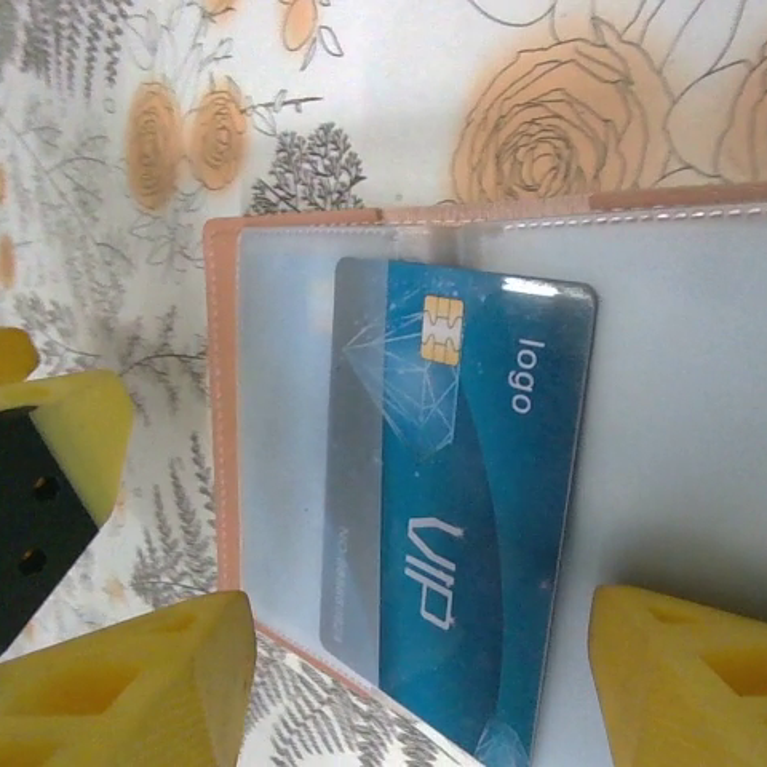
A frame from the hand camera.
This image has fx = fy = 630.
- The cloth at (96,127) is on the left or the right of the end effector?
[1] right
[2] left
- 2
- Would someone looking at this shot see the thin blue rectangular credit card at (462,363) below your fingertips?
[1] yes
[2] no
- 2
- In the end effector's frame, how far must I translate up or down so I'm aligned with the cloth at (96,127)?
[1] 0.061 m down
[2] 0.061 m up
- 2
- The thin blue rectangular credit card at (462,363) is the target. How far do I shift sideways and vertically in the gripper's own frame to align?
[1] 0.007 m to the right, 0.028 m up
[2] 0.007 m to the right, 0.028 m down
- 1
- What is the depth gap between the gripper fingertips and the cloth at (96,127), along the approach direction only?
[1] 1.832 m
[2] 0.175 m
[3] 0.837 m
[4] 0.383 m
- 2
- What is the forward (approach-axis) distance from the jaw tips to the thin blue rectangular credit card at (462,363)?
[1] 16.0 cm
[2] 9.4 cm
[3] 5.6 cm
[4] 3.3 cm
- 4
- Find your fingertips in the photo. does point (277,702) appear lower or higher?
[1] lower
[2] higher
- 1
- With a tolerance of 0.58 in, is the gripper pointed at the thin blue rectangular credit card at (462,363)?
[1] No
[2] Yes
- 1
